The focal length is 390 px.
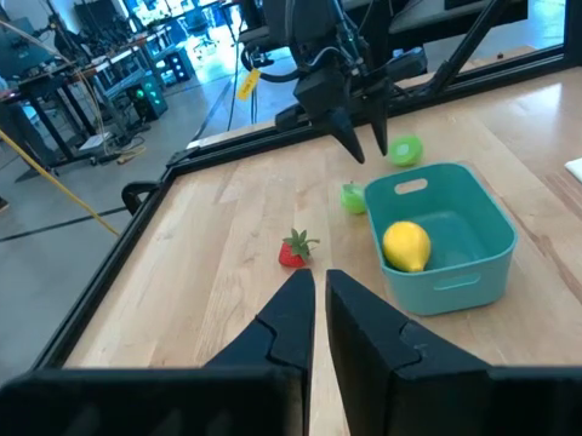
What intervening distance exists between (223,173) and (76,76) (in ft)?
12.17

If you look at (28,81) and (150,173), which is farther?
(28,81)

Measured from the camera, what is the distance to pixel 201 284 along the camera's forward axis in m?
0.46

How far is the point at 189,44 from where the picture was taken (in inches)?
212.37

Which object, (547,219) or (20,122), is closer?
(547,219)

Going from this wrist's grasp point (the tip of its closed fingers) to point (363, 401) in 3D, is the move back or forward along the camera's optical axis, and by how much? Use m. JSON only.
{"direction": "back", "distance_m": 0.036}

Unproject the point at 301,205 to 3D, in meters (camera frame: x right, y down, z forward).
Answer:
(0.013, -0.017, 0.536)

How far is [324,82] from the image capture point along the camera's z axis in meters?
0.38

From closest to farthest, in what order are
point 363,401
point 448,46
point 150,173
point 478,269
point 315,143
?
point 363,401 → point 478,269 → point 315,143 → point 448,46 → point 150,173

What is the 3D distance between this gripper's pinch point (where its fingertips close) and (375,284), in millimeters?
277

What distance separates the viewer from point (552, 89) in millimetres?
584

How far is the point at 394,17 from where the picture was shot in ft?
3.33

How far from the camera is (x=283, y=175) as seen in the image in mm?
628

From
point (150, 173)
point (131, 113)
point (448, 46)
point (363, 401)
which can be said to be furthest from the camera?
point (131, 113)

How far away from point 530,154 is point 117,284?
0.54 metres

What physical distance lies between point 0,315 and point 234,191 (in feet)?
7.19

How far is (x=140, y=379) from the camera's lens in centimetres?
3.5

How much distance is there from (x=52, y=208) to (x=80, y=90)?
1324mm

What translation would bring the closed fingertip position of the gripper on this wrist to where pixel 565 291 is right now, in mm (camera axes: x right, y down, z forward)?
(204, 37, 194)

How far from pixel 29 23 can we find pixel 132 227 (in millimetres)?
4098

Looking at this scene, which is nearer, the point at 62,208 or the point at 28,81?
the point at 62,208

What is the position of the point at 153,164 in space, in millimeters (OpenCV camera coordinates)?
(-1188, -464, 3367)

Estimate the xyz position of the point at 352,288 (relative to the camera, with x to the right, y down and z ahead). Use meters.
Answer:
(0.014, 0.016, 0.091)

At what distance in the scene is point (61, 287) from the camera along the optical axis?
7.081 feet

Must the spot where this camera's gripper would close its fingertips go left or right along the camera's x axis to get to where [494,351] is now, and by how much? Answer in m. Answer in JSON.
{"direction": "right", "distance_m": 0.137}

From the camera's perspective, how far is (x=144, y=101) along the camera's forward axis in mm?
4497

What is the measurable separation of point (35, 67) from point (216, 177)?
386.4 cm
